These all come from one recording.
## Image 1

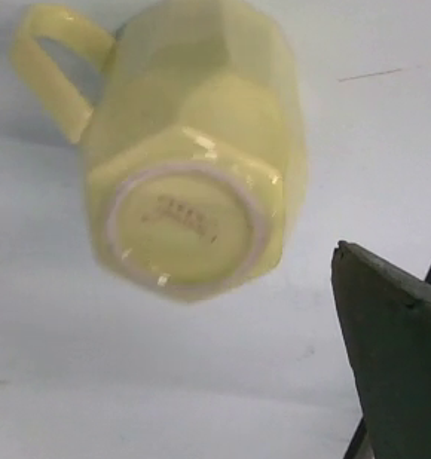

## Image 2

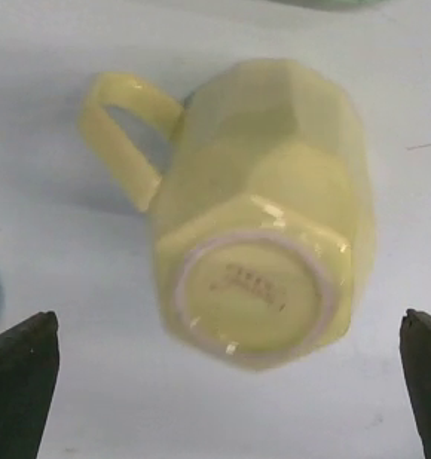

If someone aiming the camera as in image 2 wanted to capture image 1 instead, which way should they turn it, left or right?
Right
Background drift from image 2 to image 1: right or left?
Left
